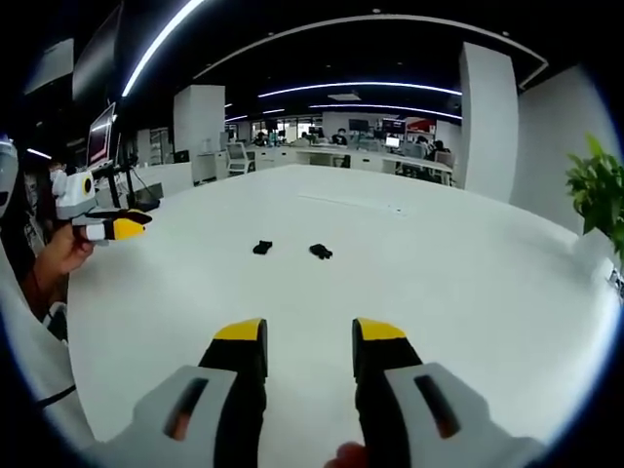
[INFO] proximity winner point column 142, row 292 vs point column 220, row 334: point column 220, row 334
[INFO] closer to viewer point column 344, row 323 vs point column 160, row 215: point column 344, row 323
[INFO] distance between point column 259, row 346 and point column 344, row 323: 11.5 centimeters
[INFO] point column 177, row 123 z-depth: 382.2 centimeters
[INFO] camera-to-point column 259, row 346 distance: 7.9 centimeters
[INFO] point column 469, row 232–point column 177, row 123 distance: 575.5 centimeters
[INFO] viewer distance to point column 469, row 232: 34.9 centimeters
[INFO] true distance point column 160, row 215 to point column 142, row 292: 32.2 centimeters
